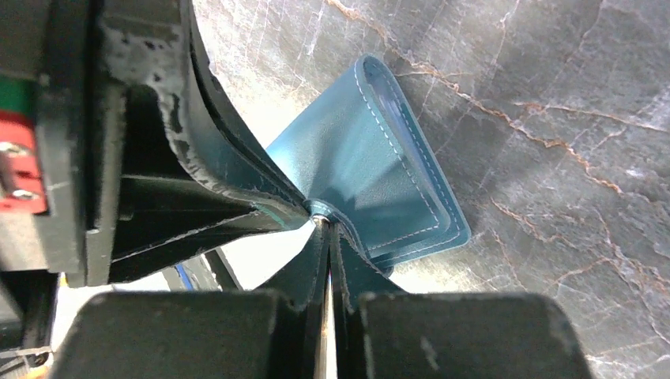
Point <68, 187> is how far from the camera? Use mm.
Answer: 41 mm
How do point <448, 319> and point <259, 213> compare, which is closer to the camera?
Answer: point <448, 319>
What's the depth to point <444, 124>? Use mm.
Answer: 125 mm
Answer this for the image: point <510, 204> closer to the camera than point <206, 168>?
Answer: no
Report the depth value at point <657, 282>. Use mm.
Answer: 94 mm
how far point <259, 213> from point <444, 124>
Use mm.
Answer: 76 mm
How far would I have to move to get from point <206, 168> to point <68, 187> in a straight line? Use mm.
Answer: 30 mm
